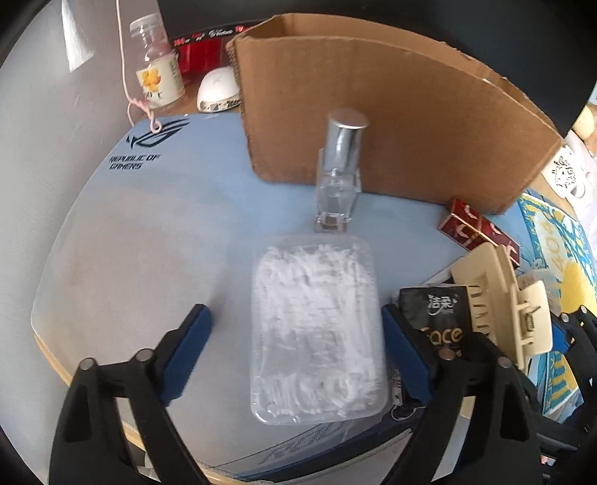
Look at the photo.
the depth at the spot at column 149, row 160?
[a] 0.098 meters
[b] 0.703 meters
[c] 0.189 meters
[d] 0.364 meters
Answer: c
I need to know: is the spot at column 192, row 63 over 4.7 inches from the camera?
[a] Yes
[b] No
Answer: a
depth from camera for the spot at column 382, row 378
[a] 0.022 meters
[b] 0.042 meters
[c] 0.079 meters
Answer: c
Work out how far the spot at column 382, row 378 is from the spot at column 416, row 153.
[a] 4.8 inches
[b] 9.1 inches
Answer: a
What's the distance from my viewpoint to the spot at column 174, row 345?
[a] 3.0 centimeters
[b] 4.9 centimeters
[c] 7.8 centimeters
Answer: c
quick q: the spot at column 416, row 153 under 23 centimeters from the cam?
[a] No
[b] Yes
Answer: b
